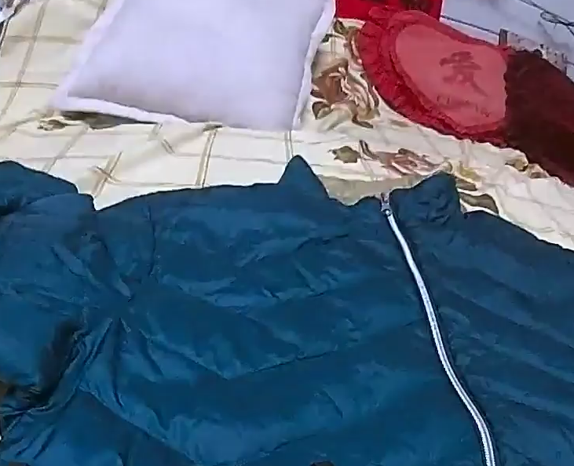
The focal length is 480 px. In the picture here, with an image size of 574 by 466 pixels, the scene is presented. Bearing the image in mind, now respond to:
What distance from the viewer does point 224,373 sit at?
0.858 ft

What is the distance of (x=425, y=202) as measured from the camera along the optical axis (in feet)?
1.516

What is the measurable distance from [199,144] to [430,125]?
63.1cm

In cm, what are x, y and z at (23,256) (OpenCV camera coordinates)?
(-15.5, 0.9, 25.7)

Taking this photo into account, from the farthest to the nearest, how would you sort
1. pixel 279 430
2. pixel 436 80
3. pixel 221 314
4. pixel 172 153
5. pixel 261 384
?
pixel 436 80
pixel 172 153
pixel 221 314
pixel 261 384
pixel 279 430

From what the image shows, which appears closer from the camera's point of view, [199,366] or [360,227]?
[199,366]

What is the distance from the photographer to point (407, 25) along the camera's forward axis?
1.071 meters

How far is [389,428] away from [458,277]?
0.630 ft

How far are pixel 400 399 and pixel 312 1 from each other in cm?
80.1

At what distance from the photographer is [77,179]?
0.474 metres

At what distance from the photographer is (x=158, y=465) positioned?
0.201 m

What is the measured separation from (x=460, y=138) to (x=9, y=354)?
1.022m

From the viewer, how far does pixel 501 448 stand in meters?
0.249

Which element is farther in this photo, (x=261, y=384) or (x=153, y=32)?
(x=153, y=32)

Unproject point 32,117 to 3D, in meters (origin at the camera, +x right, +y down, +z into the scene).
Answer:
(-0.390, -0.205, 0.689)

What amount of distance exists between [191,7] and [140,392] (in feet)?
2.315

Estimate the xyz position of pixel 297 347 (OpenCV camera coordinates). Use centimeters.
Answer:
(0.7, 7.0, 29.5)

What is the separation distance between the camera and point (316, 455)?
22.4 cm

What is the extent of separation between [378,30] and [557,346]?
2.982 feet

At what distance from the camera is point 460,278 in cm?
40.3

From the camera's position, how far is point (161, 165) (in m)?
0.554

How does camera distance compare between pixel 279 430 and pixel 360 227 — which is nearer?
pixel 279 430

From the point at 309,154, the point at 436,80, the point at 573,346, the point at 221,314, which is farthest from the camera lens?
the point at 436,80
